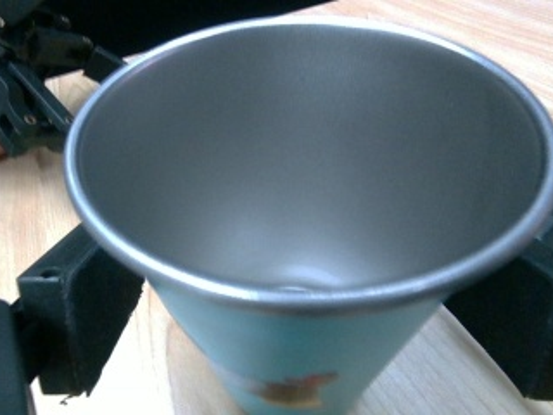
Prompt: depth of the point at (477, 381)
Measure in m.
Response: 0.146 meters

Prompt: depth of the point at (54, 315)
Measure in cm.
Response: 6.2 centimeters

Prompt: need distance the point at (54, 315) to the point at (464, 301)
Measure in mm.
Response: 85 millimeters

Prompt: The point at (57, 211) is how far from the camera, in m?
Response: 0.209 meters

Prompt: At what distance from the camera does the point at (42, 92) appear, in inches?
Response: 7.4 inches

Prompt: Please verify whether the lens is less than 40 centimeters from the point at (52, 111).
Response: yes

